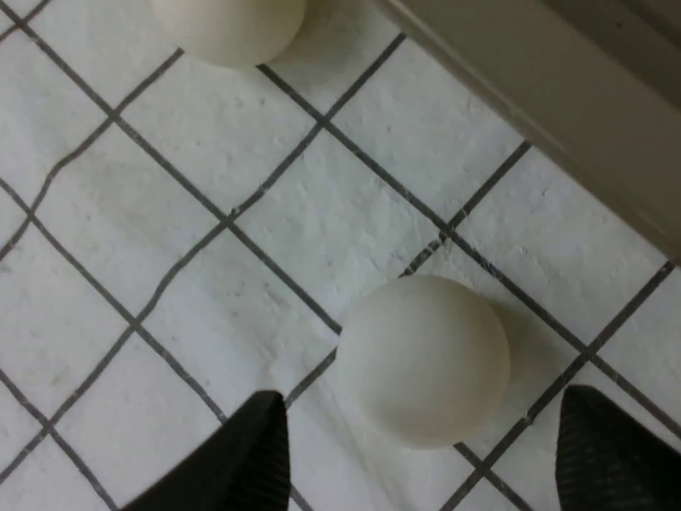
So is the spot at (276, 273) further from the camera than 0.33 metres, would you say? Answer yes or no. no
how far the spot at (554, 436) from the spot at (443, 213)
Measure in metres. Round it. 0.07
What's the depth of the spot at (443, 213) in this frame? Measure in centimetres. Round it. 18
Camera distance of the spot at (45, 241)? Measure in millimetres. 207
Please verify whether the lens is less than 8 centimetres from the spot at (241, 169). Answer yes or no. no
